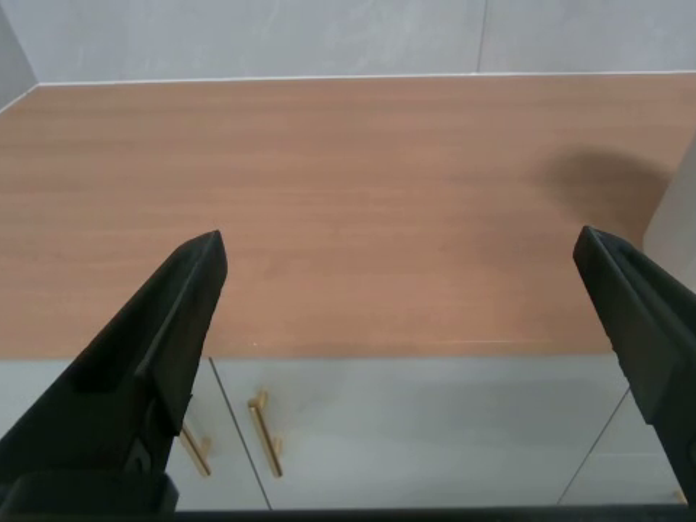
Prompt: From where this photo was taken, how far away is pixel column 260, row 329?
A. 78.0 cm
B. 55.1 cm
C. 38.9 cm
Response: C

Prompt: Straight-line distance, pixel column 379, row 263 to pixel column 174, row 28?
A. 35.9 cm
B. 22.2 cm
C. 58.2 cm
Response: C

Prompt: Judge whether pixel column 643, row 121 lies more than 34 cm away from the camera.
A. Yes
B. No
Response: A

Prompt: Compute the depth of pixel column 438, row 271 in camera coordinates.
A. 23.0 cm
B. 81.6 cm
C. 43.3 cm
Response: C

